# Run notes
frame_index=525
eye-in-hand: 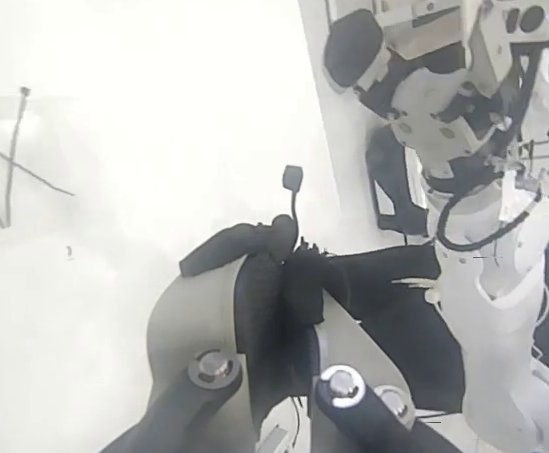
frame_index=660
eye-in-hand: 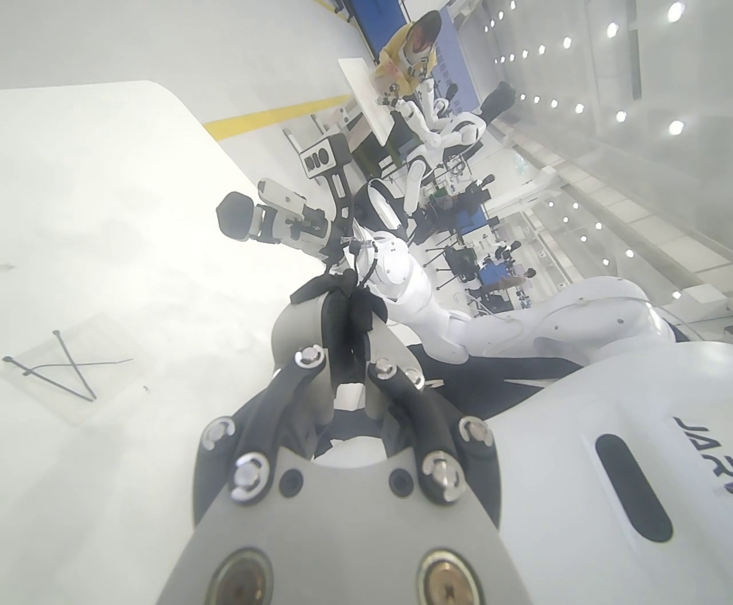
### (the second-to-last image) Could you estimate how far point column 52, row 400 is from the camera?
Around 0.345 m.

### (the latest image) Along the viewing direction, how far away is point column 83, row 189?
About 0.383 m.

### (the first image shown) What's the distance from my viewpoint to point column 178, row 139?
0.486 m, roughly.

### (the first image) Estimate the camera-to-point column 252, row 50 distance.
0.610 m.

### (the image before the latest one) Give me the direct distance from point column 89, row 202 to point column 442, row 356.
They're about 0.704 m apart.

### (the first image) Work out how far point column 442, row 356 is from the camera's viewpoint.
It's roughly 0.824 m from the lens.

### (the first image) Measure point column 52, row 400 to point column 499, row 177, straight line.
About 0.399 m apart.

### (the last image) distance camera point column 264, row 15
It's about 2.574 m away.

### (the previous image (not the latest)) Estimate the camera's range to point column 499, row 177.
Point column 499, row 177 sits about 0.359 m away.

